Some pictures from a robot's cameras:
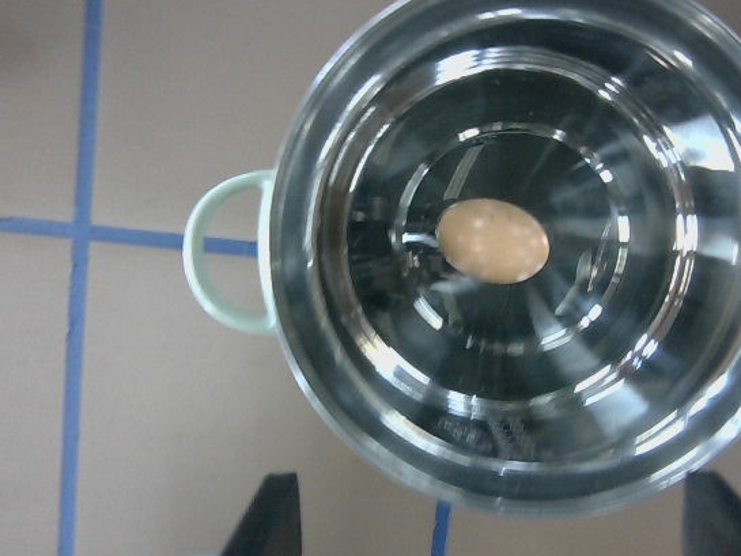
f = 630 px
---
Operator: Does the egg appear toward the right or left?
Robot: right
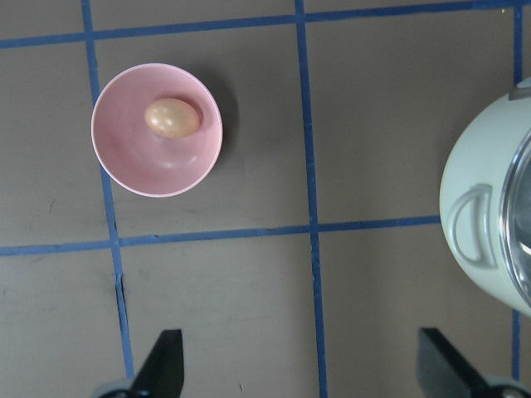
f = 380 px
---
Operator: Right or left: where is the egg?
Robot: left
